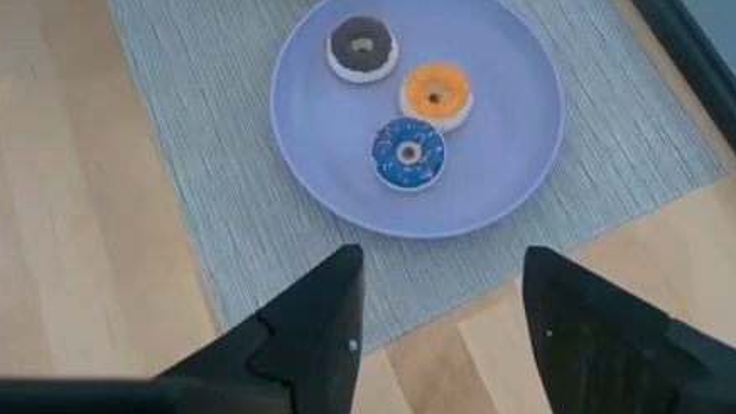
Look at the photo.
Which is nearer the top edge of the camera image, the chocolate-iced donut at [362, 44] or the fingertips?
The chocolate-iced donut at [362, 44].

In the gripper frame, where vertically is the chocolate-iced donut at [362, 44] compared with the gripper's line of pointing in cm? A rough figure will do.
2cm up.

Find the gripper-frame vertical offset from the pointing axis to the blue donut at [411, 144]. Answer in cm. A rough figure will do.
4cm down.

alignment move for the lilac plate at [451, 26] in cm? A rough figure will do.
4cm right, 3cm up.

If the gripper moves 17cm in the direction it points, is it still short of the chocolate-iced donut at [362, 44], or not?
Yes.

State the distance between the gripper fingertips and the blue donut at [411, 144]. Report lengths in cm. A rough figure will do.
About 26cm.

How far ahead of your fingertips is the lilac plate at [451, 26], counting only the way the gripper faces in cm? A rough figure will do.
About 33cm.

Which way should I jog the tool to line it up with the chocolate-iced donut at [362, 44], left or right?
Left.

